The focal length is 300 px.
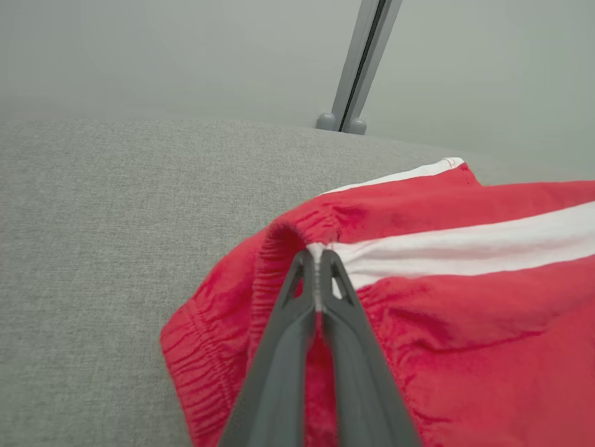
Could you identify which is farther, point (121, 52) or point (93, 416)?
point (121, 52)

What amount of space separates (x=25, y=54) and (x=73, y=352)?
631 mm

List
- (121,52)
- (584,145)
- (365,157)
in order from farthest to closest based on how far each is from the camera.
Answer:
(584,145), (121,52), (365,157)

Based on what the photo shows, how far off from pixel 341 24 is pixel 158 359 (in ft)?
1.928

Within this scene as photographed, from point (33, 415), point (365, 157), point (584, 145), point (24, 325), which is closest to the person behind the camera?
point (33, 415)

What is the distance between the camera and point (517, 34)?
0.551 m

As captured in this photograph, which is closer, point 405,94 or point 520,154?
point 405,94

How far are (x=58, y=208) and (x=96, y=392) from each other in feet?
0.397

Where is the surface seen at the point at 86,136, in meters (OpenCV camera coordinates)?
(-0.169, -0.070, 0.259)

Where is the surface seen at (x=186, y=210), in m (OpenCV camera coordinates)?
(-0.073, -0.008, 0.210)

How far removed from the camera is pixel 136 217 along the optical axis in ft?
0.654

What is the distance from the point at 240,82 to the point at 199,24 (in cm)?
11.0

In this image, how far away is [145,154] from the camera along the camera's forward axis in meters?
0.253

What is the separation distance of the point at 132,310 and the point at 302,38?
549 mm

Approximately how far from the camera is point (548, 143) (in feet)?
2.414

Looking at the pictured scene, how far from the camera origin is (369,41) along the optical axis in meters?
0.573

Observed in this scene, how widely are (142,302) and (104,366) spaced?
3.3cm

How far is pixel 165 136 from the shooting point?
0.279 m

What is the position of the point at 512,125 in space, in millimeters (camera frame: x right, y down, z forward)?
(520, -239, 696)

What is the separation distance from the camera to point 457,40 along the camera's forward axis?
560mm

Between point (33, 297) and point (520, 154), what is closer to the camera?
point (33, 297)

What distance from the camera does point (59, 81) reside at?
0.572 metres

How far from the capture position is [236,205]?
222mm
